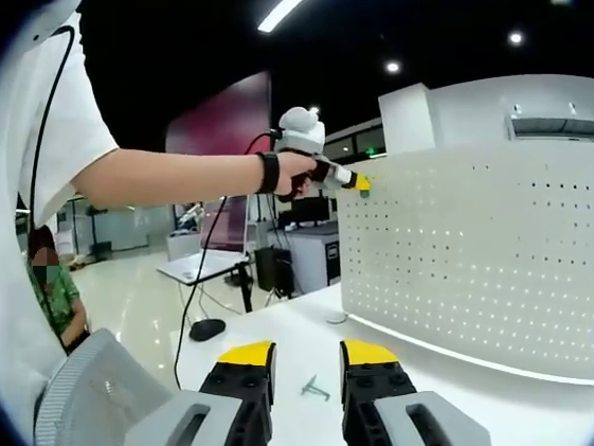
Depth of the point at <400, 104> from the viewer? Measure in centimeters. Approximately 239.4 cm.
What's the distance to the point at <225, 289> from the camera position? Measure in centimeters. Approximately 290.8 cm.
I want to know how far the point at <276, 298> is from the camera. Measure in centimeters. Approximately 258.0 cm.
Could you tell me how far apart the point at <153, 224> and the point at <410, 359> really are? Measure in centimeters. Approximately 658.6 cm.
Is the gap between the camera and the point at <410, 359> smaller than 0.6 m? Yep.
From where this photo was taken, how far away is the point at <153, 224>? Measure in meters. Approximately 5.343 m.
